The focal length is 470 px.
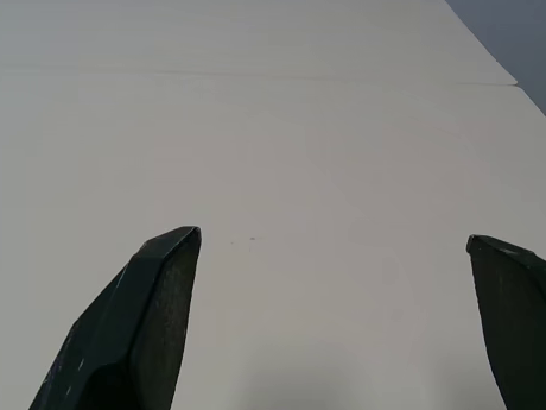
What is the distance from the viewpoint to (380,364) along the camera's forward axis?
19.4 centimetres

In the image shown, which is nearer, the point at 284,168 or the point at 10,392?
the point at 10,392

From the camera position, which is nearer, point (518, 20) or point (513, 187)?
point (513, 187)

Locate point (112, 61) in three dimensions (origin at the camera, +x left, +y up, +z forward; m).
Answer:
(0.152, 0.136, 0.453)

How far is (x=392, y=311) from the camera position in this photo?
0.217 metres

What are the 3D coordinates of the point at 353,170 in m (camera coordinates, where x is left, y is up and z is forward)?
(-0.054, 0.023, 0.314)

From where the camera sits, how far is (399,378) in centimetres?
18.9

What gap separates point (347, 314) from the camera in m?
0.216

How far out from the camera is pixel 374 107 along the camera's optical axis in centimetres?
38.6

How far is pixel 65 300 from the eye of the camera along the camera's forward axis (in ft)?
0.745

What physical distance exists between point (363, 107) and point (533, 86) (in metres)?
0.841

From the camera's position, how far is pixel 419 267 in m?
0.239

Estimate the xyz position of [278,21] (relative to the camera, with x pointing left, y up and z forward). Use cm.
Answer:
(-0.7, 21.1, 54.4)

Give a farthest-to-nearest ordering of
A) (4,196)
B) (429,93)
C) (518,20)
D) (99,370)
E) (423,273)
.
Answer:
(518,20) → (429,93) → (4,196) → (423,273) → (99,370)

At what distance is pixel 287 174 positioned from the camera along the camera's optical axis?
311 mm

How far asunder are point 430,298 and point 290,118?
7.83 inches

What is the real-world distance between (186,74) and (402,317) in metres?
0.312

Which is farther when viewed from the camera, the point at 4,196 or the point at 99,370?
the point at 4,196

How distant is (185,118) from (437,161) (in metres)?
0.194

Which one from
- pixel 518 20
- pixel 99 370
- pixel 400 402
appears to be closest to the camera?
pixel 99 370

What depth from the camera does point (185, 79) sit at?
426 mm

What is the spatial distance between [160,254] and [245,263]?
15.0 cm
